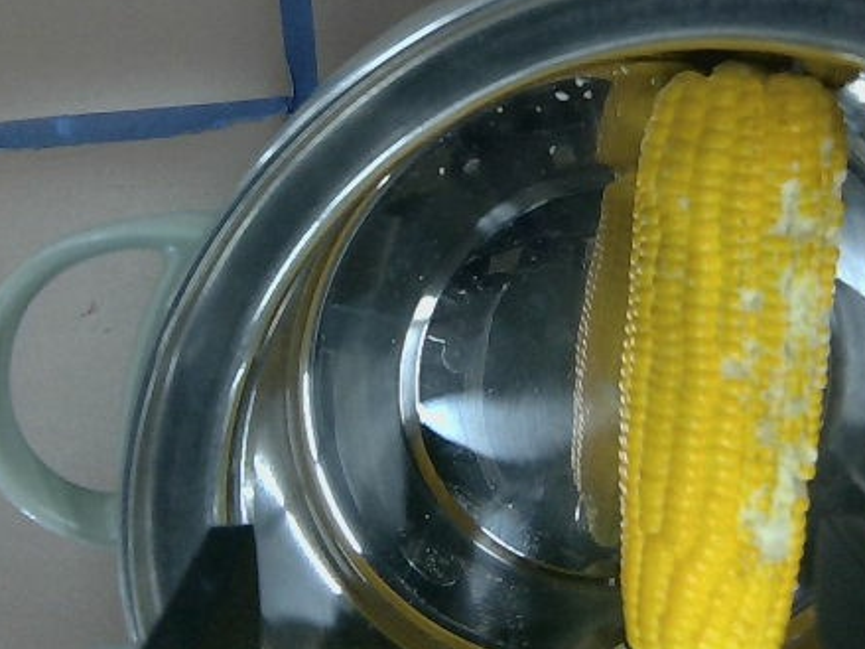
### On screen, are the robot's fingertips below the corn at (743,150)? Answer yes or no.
yes

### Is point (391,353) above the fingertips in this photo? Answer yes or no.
yes

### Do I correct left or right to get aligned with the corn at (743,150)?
right

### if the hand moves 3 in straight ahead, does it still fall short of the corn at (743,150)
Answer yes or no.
no

